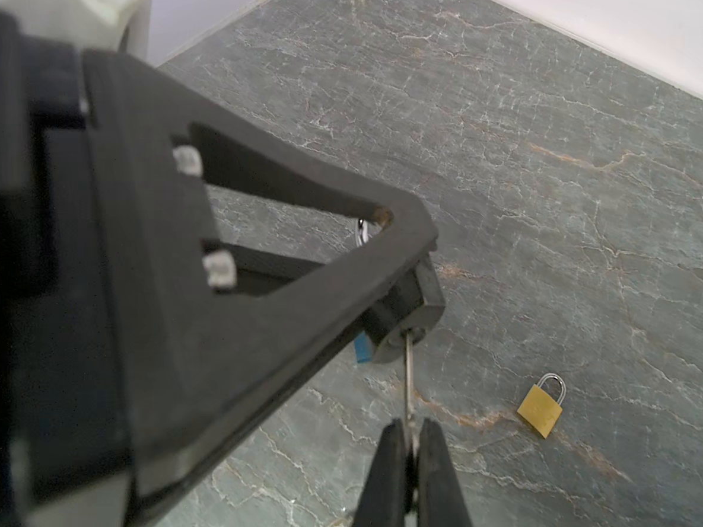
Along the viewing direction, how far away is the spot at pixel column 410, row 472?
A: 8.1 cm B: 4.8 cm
A: 8.1 cm

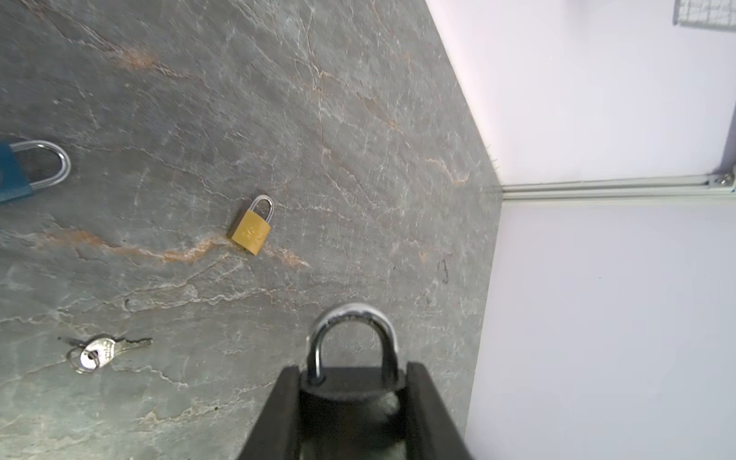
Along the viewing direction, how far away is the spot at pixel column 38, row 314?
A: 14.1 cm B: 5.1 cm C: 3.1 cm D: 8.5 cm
A: 14.1 cm

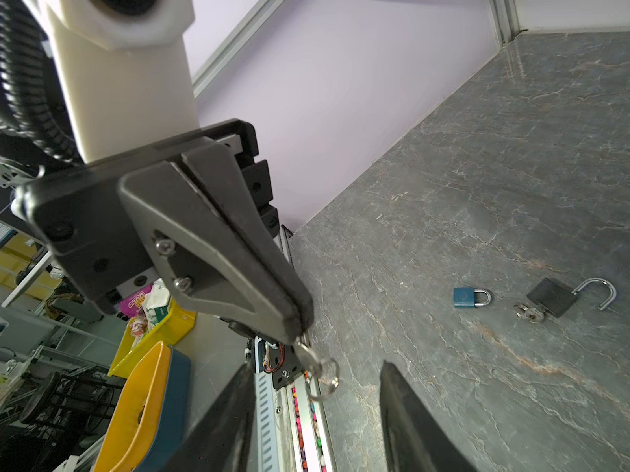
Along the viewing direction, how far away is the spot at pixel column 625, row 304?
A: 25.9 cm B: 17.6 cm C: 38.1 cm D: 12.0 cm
A: 25.9 cm

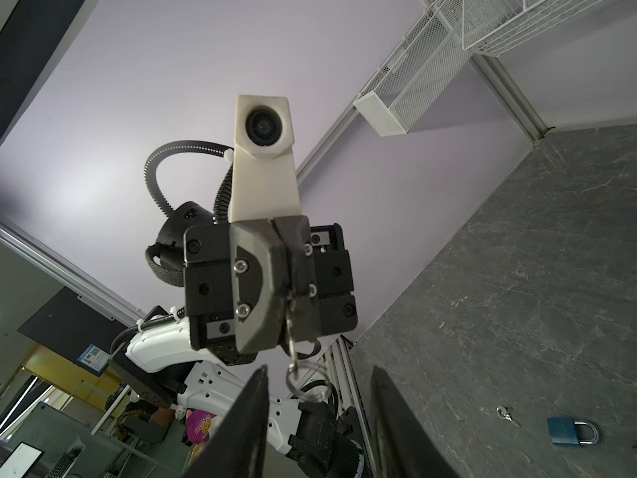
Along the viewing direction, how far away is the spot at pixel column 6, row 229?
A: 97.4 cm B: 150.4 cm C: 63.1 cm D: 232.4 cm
C: 63.1 cm

